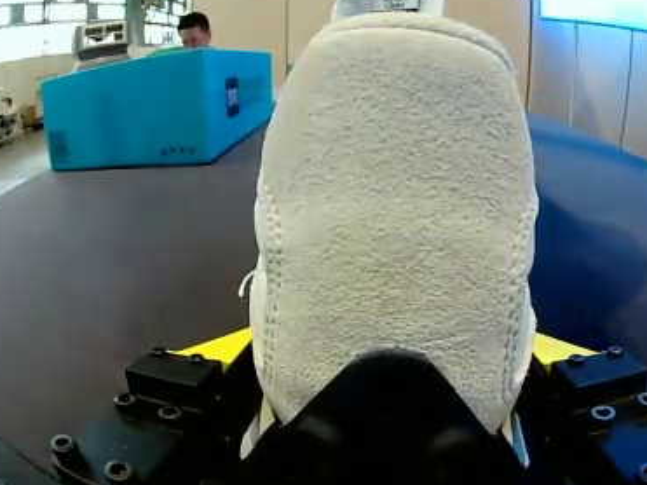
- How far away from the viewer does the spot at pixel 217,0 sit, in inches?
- It's 85.2 inches away.
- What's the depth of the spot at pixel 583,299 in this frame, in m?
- Maybe 0.164 meters.
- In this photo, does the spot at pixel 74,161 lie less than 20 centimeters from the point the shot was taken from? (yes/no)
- No.
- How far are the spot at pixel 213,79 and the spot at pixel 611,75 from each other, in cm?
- Around 251.5 centimeters, point to point.
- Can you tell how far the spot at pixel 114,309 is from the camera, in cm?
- Its depth is about 18.4 centimeters.
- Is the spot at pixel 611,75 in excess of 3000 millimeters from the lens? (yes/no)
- No.
